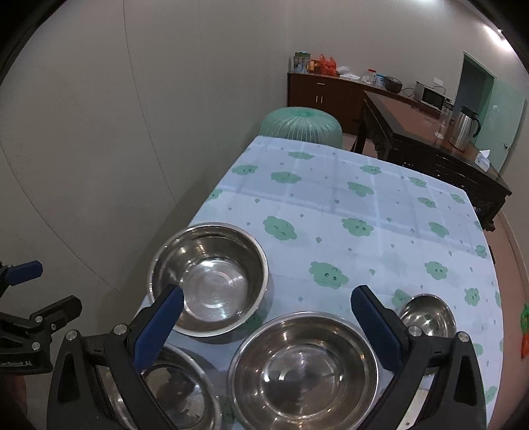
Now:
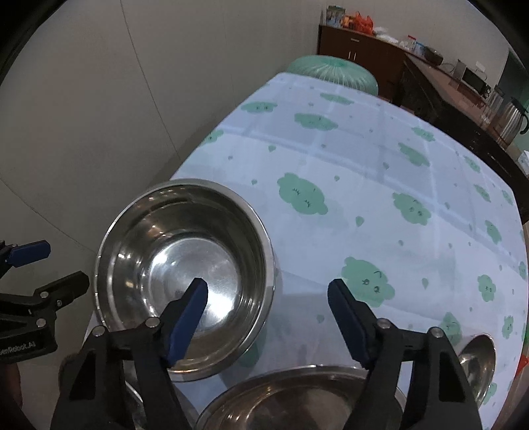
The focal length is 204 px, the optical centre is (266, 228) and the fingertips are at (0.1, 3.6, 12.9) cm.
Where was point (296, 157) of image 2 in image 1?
[274, 205]
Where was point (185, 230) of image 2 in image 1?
[207, 256]
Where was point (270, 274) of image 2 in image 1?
[266, 277]
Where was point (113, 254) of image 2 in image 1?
[160, 273]
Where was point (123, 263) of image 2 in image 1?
[167, 279]
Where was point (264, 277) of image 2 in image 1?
[262, 279]
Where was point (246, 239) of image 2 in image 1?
[250, 257]
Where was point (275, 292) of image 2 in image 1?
[268, 287]
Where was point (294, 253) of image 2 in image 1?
[278, 263]
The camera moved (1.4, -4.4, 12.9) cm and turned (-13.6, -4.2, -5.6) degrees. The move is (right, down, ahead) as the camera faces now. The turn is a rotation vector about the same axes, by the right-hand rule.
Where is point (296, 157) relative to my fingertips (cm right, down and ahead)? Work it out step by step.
Same point in image 1: (274, 205)
Lens distortion: small
Corrected for the turn = (274, 205) rotated by (13.6, 4.2, 5.6) degrees = (295, 155)
Disparity in y = 155 − 157 = -2 px, too small to triangulate
Estimated depth ≈ 26.2 cm
Right of the camera ≈ 4.0 cm
Down from the camera ≈ -9.6 cm
From the fingertips = (right, down, depth) − fingertips = (4.0, -9.6, 26.2) − (0.1, 3.6, 12.9) = (3.9, -13.2, 13.3) cm
Is that point where the fingertips would close? no
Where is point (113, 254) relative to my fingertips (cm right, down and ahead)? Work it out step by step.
Same point in image 1: (160, 273)
Lens distortion: too large to triangulate
Estimated depth ≈ 16.4 cm
Right of the camera ≈ -15.7 cm
Down from the camera ≈ 2.7 cm
From the fingertips = (right, down, depth) − fingertips = (-15.7, 2.7, 16.4) − (0.1, 3.6, 12.9) = (-15.8, -0.9, 3.5) cm
Is that point where the fingertips would close? no
